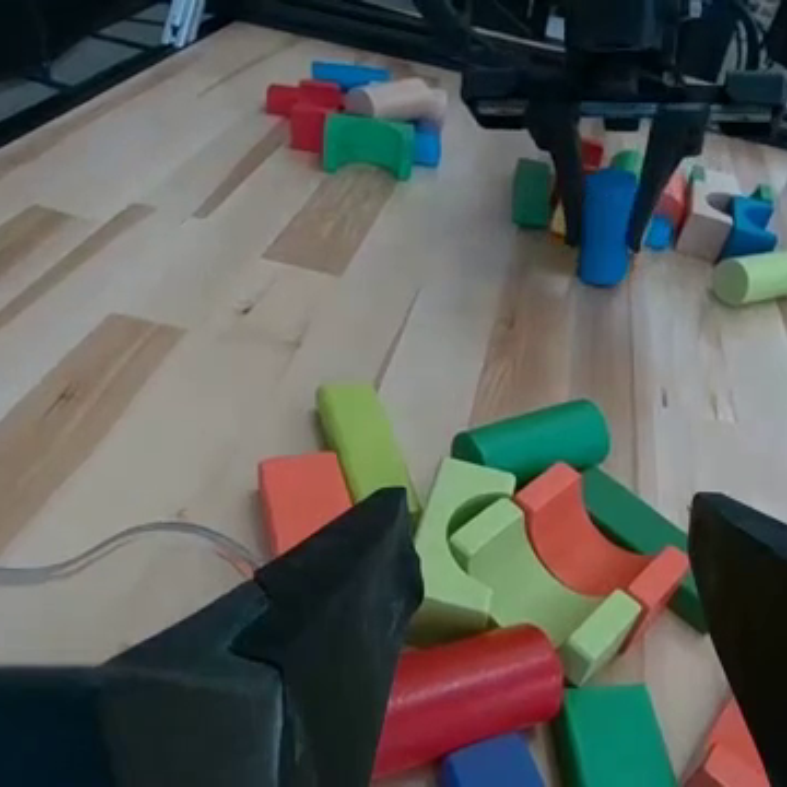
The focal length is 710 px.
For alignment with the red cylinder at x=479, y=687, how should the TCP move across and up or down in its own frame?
It's 1.4 cm to the left and 9.3 cm down in the gripper's frame.

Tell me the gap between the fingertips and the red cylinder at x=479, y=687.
About 11.3 cm straight-line.

